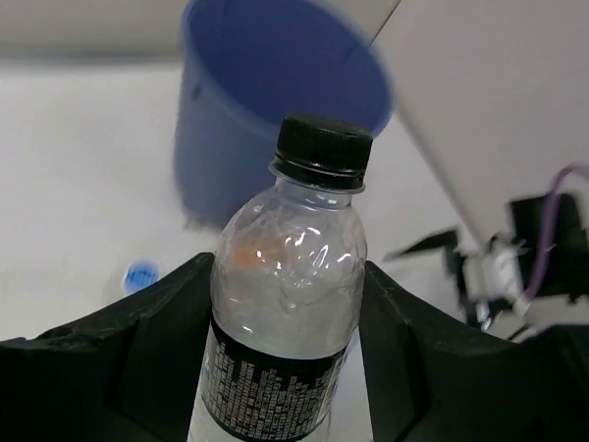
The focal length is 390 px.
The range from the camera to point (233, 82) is fifty-four centimetres.
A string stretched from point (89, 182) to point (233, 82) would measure twenty-five centimetres.
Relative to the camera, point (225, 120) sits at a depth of thirty-five centimetres.
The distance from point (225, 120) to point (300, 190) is twenty-four centimetres.
